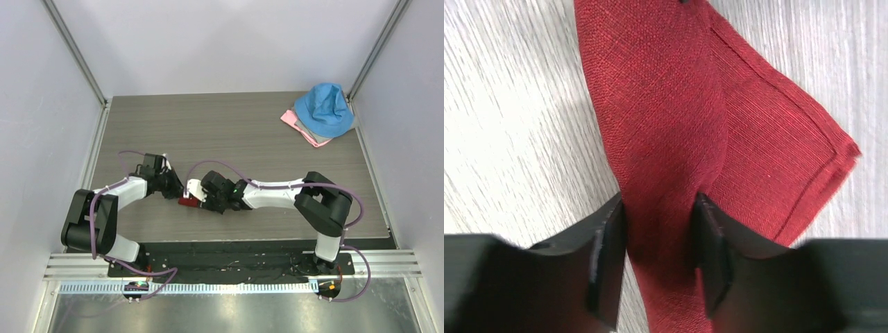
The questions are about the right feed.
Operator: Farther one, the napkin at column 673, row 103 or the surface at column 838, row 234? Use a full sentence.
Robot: Of the napkin at column 673, row 103 and the surface at column 838, row 234, the one with the larger depth is the surface at column 838, row 234.
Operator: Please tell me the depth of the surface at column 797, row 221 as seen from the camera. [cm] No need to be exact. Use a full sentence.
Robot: The estimated depth of the surface at column 797, row 221 from the camera is 18 cm.
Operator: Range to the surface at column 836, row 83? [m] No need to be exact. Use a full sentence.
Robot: The distance between the lens and the surface at column 836, row 83 is 0.16 m.
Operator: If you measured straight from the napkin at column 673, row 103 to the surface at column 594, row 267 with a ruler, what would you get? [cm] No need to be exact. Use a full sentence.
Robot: The 3D distance between the napkin at column 673, row 103 and the surface at column 594, row 267 comes to 7 cm.
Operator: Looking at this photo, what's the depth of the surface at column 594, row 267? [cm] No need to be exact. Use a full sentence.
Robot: In this image, the depth of the surface at column 594, row 267 is roughly 7 cm.
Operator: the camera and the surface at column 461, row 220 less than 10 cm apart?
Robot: no
